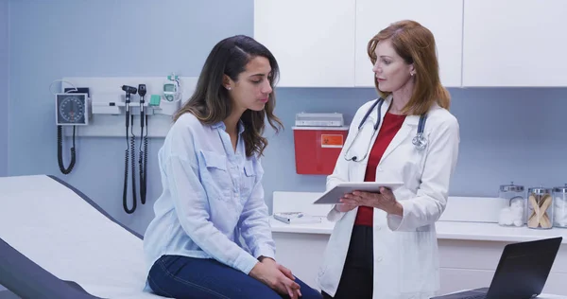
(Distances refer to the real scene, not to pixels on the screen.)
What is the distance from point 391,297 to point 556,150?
5.05 ft

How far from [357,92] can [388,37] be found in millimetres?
1183

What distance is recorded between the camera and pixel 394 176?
2.07m

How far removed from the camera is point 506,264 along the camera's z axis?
5.17ft

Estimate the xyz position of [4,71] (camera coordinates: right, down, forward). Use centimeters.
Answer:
(-157, -44, 369)

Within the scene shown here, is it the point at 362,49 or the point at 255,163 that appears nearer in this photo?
the point at 255,163

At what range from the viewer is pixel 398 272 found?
2.03 metres

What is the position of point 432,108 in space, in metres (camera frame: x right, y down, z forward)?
(0.48, -0.13, 2.13)

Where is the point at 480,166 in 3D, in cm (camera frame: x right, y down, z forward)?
(96, 8, 321)

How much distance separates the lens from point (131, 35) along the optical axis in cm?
356

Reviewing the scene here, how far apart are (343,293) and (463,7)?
56.6 inches

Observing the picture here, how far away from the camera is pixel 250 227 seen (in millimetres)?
2090

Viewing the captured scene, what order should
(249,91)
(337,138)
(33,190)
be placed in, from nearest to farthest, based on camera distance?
(249,91)
(33,190)
(337,138)

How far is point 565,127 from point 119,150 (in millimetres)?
2292

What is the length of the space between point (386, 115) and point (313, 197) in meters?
1.19

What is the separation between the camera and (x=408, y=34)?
6.91ft

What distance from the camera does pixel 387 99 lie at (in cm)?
224

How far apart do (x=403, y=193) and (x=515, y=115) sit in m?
1.36

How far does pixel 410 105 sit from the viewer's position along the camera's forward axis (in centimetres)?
213

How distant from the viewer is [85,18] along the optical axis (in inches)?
143

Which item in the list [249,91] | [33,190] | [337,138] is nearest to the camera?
[249,91]

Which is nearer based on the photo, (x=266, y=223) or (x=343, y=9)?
(x=266, y=223)

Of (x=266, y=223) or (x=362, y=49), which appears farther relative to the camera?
(x=362, y=49)
